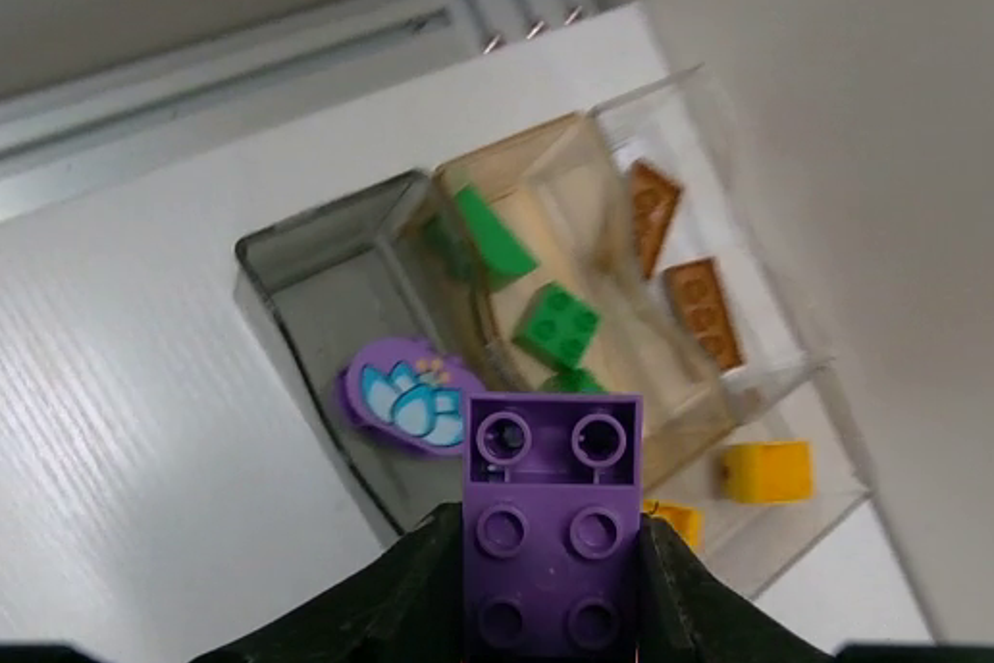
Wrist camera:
> Please report the distance between the lens and the green lego at pixel (557,326). Measure in centimeters. A rough figure will do.
36 centimetres.
> Any idea how wide the green lego at pixel (557,326) is in centimeters? A rough figure will do.
Close to 3 centimetres.
> What's the camera depth reading for the brown lego at pixel (694,288) in centimeters? A rough figure will do.
Approximately 42 centimetres.
